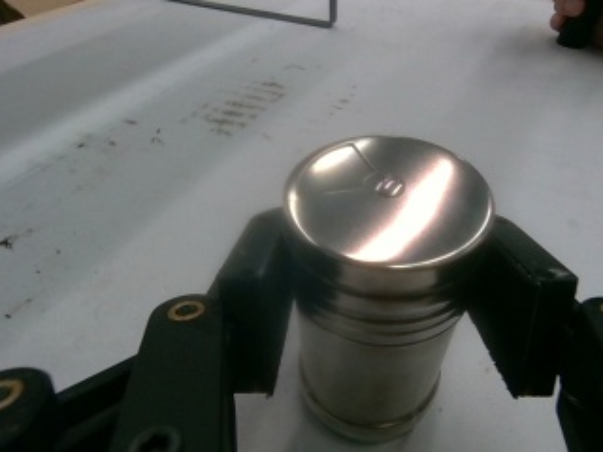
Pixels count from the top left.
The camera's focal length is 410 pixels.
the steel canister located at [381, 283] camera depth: 0.063 meters
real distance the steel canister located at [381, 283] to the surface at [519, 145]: 0.205 meters
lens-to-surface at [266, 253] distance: 0.076 meters
